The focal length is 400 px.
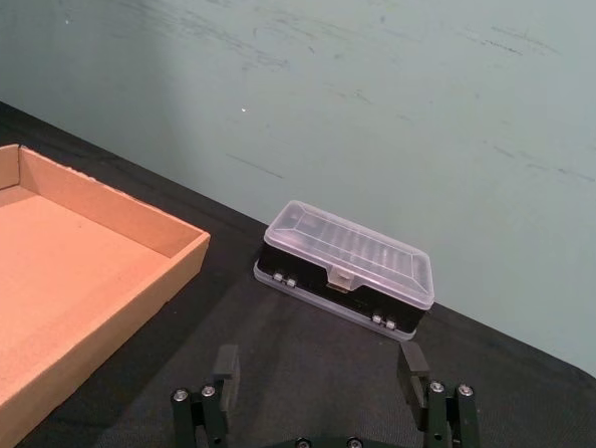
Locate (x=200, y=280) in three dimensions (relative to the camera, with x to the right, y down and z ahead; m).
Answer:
(-0.083, 0.048, 0.333)

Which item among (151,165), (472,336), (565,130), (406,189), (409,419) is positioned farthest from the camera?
(151,165)

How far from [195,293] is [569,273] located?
59.2cm

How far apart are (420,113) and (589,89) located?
216 millimetres

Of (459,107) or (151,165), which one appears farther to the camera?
(151,165)

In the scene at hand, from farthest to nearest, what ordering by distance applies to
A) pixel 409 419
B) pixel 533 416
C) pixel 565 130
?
pixel 565 130
pixel 533 416
pixel 409 419

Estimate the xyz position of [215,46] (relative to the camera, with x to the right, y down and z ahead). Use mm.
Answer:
(-143, -307, 673)

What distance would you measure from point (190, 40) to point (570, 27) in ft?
1.883

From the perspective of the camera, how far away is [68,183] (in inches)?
13.58

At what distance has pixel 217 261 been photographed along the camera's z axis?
0.364m

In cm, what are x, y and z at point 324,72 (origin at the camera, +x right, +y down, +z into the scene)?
(4.2, -24.3, 63.1)

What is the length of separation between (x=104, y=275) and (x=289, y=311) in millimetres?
150

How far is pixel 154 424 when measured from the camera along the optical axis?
21.5 centimetres

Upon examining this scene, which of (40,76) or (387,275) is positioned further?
(40,76)

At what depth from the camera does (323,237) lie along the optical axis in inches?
14.41

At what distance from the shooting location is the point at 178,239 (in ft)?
1.104

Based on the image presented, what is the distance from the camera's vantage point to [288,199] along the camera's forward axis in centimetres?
73.6

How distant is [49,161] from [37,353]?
0.612 feet

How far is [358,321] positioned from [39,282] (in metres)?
0.252

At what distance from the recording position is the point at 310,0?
59.9 centimetres

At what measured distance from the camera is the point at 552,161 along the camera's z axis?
574mm

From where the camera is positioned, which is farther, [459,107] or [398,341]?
[459,107]

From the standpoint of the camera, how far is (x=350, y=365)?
30.7 centimetres
